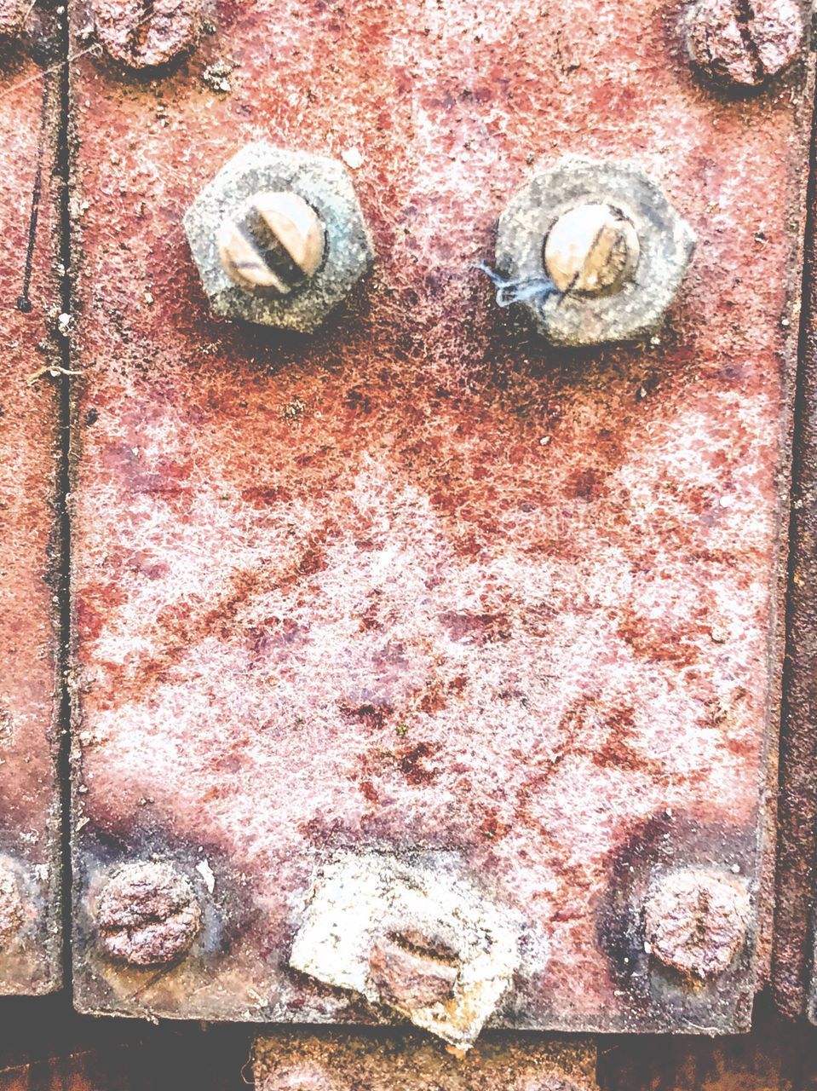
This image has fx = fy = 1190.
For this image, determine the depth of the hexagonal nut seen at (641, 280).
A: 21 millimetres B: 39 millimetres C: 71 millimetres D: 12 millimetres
C
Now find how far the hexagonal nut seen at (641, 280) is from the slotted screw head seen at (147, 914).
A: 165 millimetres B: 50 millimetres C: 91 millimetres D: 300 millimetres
B
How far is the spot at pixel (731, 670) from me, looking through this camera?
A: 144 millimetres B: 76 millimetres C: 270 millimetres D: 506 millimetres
B
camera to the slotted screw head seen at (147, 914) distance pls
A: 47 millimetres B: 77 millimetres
B
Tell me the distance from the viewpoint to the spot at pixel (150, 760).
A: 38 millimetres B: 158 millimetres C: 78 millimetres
C
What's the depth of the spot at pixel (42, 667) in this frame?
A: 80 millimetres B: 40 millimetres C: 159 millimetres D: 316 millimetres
A
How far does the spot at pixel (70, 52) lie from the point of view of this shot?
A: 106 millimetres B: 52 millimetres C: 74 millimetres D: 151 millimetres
C
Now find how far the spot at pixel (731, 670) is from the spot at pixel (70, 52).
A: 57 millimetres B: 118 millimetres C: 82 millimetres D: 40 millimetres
A
